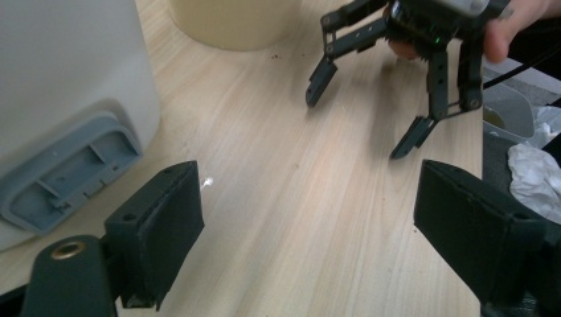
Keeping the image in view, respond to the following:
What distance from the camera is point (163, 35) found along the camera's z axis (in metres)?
0.266

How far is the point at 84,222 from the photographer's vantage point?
0.176 meters

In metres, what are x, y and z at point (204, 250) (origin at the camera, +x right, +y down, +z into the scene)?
(-0.048, 0.058, 0.180)

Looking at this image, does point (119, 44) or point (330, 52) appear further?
point (330, 52)

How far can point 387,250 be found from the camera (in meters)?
0.199

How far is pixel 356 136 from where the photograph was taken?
0.244m

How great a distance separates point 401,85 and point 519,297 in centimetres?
25.4

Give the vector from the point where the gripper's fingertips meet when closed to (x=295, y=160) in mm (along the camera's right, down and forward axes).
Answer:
(7, 6, 115)

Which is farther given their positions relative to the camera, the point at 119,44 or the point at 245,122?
the point at 245,122

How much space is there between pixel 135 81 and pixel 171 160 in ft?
0.209

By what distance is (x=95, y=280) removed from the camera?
53 millimetres

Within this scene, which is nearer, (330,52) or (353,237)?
(353,237)

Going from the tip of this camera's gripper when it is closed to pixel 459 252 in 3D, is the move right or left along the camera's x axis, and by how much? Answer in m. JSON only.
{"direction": "right", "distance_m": 0.043}

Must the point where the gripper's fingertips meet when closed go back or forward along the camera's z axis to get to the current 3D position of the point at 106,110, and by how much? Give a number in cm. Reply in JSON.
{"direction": "forward", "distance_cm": 4.0}

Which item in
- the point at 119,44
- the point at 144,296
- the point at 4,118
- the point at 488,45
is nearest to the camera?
the point at 144,296

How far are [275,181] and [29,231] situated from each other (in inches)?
5.82

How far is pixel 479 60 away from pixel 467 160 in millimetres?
86

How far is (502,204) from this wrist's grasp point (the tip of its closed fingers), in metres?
0.064

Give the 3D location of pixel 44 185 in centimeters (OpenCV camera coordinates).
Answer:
(-11.9, 1.3, 14.3)

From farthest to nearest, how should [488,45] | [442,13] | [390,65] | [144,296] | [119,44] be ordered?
[390,65]
[488,45]
[442,13]
[119,44]
[144,296]

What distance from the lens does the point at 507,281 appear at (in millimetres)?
64

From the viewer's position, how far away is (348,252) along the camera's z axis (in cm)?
19.4

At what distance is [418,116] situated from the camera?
0.733 feet

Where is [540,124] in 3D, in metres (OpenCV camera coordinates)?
(0.776, -0.102, 0.851)

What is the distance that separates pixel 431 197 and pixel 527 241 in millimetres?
26

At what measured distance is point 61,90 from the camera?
0.393 feet

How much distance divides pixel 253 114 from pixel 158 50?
4.21 inches
